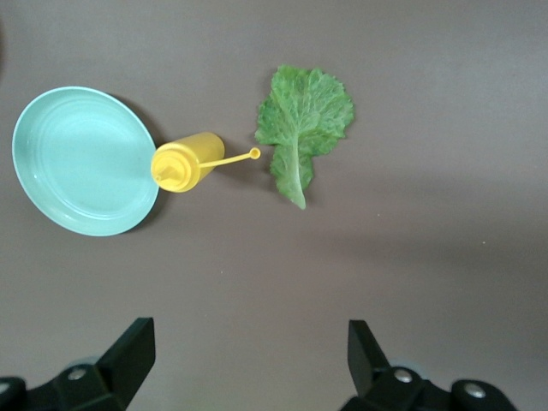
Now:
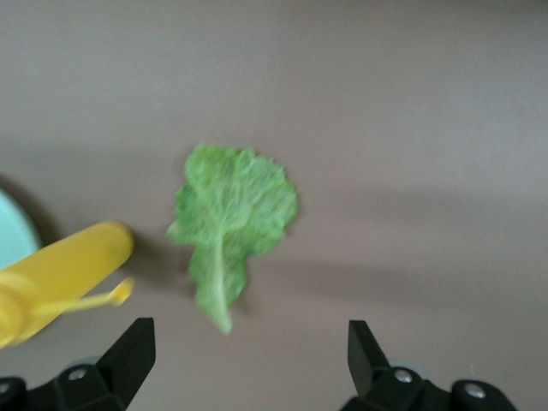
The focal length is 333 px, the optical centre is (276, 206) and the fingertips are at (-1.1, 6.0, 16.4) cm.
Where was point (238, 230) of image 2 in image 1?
[310, 132]
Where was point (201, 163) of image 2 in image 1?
[282, 80]
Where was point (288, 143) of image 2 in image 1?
[347, 64]
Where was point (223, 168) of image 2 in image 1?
[296, 85]
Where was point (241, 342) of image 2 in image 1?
[308, 222]
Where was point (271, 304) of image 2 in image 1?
[331, 193]
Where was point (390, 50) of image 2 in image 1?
out of view
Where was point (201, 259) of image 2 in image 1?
[281, 155]
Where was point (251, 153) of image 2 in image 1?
[319, 72]
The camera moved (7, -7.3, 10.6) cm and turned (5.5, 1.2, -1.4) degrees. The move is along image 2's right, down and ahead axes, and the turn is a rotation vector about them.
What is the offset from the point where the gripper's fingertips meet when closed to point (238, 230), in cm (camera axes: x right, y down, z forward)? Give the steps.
In image 1: (310, 132)
Lens distortion: small
With the camera's turn undone = (310, 132) rotated by (-5.5, -1.2, 1.4) degrees = (304, 166)
Disparity in x = 304 − 238 = 66 px
Pixels from centre = 304 − 276 = 28 px
Depth = (focal length × move right − pixels from centre × move ahead) / disparity = (333 × 7 − 28 × 10.6) / 66 = (2331 − 296.8) / 66 = 2034.2 / 66 = 30.8 cm
Right of the camera = (x − centre x) × depth / focal length = (238 − 276) × 30.8 / 333 = -3.5 cm
Down from the camera = (y − centre y) × depth / focal length = (230 − 206) × 30.8 / 333 = 2.2 cm
From the fingertips = (right, down, depth) − fingertips = (-3.5, 2.2, 30.8) − (-1.1, 6.0, 16.4) = (-2.4, -3.8, 14.4) cm
Is that point where the fingertips would close? no
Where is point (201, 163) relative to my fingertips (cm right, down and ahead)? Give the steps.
In image 1: (282, 80)
Lens distortion: small
With the camera's turn undone = (282, 80) rotated by (-5.5, -1.2, 1.4) degrees = (278, 115)
Disparity in x = 278 − 201 = 77 px
Pixels from centre = 278 − 276 = 2 px
Depth = (focal length × move right − pixels from centre × move ahead) / disparity = (333 × 7 − 2 × 10.6) / 77 = (2331 − 21.2) / 77 = 2309.8 / 77 = 30.0 cm
Right of the camera = (x − centre x) × depth / focal length = (201 − 276) × 30.0 / 333 = -6.8 cm
Down from the camera = (y − centre y) × depth / focal length = (163 − 206) × 30.0 / 333 = -3.9 cm
From the fingertips = (right, down, depth) − fingertips = (-6.8, -3.9, 30.0) − (-1.1, 6.0, 16.4) = (-5.7, -9.9, 13.6) cm
Is that point where the fingertips would close? no
